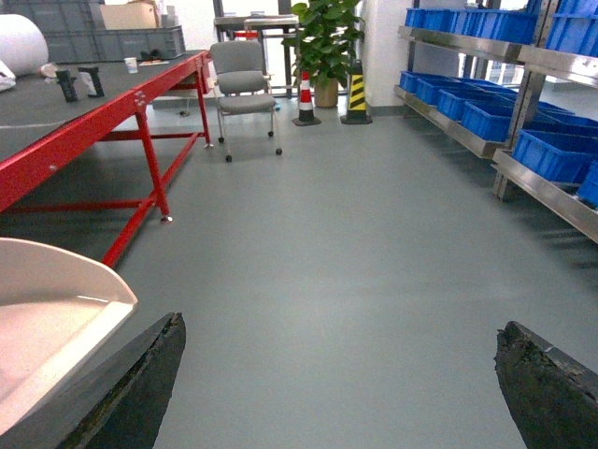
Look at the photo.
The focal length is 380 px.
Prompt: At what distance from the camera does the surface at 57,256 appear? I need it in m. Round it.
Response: Roughly 0.31 m

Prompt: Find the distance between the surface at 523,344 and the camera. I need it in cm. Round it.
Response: Roughly 9 cm

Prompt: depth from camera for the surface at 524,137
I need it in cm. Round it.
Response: Roughly 199 cm

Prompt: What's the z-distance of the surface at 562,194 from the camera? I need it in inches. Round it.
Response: Roughly 66 in

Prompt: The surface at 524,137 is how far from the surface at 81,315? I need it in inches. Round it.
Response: Roughly 88 in

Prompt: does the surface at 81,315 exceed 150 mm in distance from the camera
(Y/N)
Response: Y

